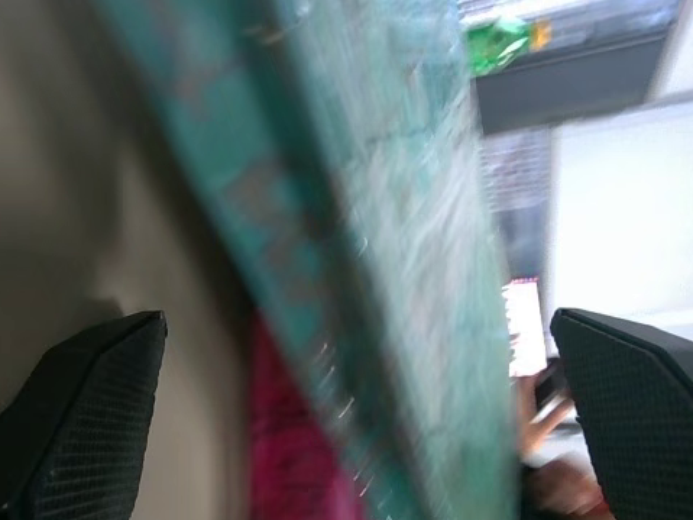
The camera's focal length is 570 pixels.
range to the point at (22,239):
7.8 cm
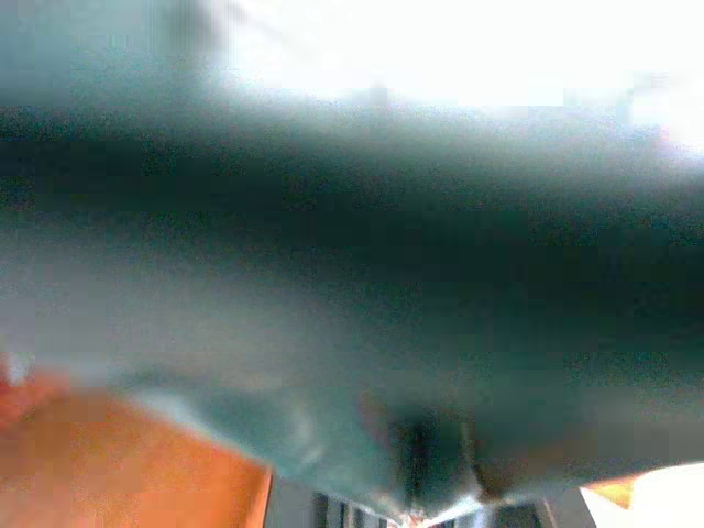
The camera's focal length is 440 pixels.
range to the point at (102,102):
10.8 cm
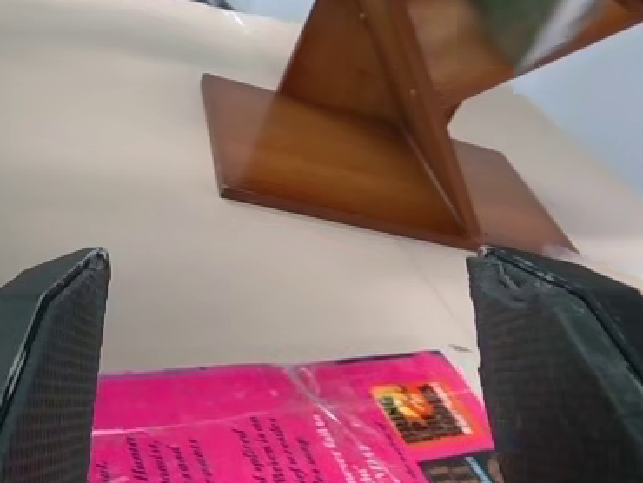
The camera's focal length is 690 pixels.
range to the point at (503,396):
9.5 cm
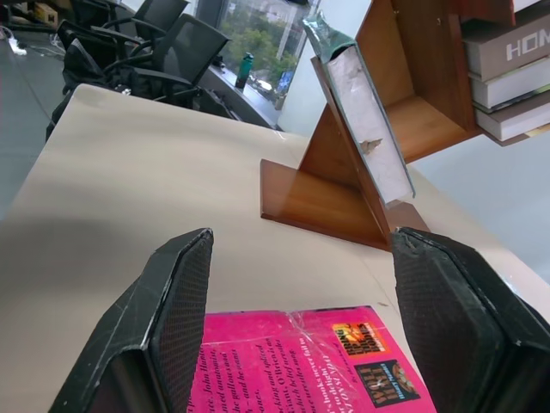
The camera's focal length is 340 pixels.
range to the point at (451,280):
6.9 cm
